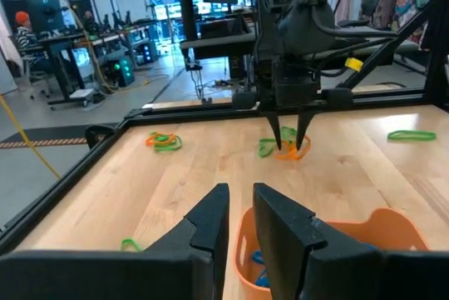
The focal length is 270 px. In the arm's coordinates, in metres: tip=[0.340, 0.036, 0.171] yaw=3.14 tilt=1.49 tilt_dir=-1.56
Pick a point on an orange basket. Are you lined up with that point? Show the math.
Orange basket: pixel (387, 232)
Spot straight below the gripper: below the image
Offset right in the image ≈ 0.137 m
Offset up in the image ≈ 0.112 m
Image right, in the arm's axes = (cos(yaw), sin(yaw)) = (cos(3.14), sin(3.14)) = (-1.000, 0.002)
Image up, in the arm's axes = (-sin(yaw), cos(yaw)) = (-0.002, -1.000)
Move = offset right * image right + offset up * image up = 0.137 * (-1.000, 0.002) + 0.112 * (-0.002, -1.000) = (-0.137, -0.112) m
Goal = tip + move = (0.340, 0.036) + (-0.137, -0.112) = (0.203, -0.076) m
Length of the move = sqrt((-0.137)^2 + (-0.112)^2) = 0.177 m
Lined up (within 0.02 m)? 0.177 >= 0.02, so no
